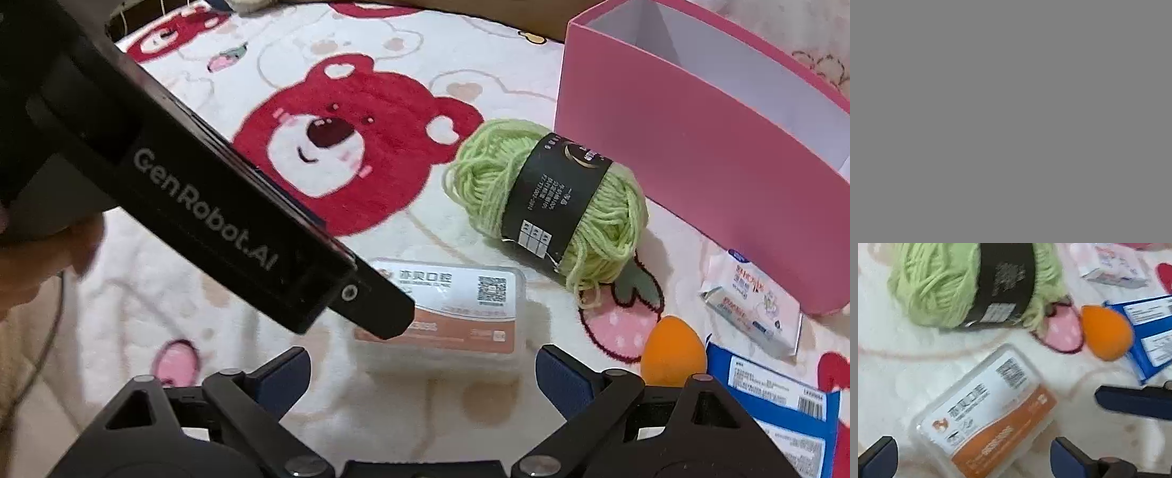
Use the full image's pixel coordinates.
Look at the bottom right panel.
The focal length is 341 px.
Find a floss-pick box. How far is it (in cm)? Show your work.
Position in the image: (984, 418)
Endpoints: (951, 386), (1019, 457)
Size in the image = sqrt((1019 - 951)^2 + (457 - 386)^2) = 98 px
Real size ≈ 6.0 cm
Depth = focal length * real size / size in the image = 341 * 6.0 / 98 = 20.9 cm
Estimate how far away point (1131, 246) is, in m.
0.349
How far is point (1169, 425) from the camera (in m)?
0.279
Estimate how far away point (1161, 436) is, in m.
0.271
